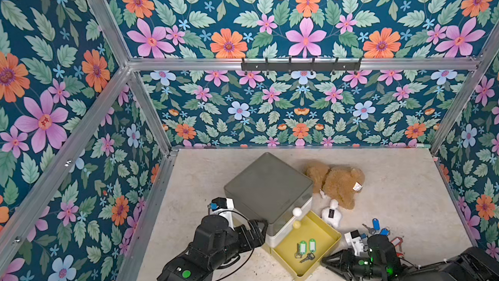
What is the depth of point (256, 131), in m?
1.199
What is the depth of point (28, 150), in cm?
61.8
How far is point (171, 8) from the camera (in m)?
0.826
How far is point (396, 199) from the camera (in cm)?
107.7
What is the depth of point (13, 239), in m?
0.545
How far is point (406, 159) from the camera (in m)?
1.204
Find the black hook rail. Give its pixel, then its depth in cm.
(267, 67), 94.0 cm
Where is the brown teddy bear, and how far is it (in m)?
(339, 183), 0.970 m
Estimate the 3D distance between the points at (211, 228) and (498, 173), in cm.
91.2
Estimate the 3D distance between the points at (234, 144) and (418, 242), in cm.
83.8
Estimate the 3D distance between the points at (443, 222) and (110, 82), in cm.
121.7
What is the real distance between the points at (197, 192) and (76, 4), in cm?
66.1
